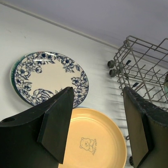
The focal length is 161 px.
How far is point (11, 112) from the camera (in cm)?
37.9
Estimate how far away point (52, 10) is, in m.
0.675
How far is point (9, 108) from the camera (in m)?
0.383
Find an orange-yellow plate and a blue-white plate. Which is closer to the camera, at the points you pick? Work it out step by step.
Orange-yellow plate: pixel (95, 139), depth ≈ 41.0 cm
Blue-white plate: pixel (50, 76), depth ≈ 47.5 cm
Comparison: 41.0 < 47.5
Answer: orange-yellow plate
